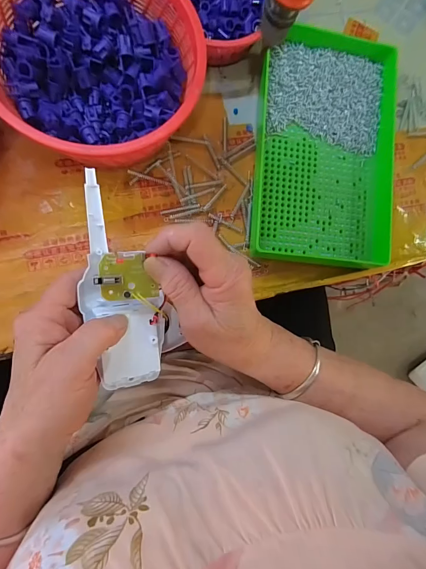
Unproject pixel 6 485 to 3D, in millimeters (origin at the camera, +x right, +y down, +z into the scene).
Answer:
(-132, 130, 199)

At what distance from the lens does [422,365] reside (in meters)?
1.085

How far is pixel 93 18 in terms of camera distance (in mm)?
307

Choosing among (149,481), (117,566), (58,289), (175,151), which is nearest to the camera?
(117,566)

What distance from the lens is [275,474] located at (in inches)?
7.21

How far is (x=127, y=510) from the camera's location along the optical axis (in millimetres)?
184

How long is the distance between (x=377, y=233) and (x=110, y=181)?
0.955ft

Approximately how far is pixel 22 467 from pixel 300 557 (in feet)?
0.575

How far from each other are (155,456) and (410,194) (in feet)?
1.342

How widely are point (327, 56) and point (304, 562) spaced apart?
17.98 inches

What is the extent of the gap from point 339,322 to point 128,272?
3.467 feet

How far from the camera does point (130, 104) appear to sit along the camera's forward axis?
32.2cm

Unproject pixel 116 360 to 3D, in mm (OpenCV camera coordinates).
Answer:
(-76, 62, 253)

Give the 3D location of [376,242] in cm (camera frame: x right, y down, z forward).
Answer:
(18.2, -4.5, 35.8)

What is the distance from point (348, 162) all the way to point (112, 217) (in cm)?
26.8

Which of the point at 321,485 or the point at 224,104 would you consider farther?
the point at 224,104

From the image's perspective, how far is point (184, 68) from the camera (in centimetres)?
32.3

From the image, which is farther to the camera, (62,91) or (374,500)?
(62,91)

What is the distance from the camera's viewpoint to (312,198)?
1.195 ft

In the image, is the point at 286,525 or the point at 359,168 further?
the point at 359,168

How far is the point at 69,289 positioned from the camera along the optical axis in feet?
0.787

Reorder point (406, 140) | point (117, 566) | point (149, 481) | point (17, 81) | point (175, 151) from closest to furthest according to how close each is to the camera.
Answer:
1. point (117, 566)
2. point (149, 481)
3. point (17, 81)
4. point (175, 151)
5. point (406, 140)

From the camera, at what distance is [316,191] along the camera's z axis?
0.365 m
